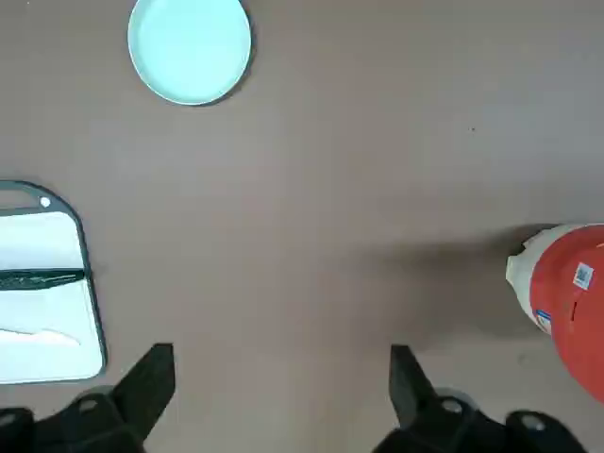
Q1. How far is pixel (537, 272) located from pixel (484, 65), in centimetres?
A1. 31.3 centimeters

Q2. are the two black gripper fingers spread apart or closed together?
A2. They're spread apart.

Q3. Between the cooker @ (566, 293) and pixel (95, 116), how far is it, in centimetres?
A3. 71.6 centimeters

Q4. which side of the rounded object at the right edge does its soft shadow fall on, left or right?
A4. The shadow falls on its left side.

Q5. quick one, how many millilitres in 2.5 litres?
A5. 2500 millilitres

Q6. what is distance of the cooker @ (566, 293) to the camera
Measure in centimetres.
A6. 44.1 centimeters

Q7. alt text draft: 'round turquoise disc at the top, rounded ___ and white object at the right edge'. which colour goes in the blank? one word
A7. Red

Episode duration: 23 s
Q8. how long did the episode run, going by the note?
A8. It ran for 23 s.

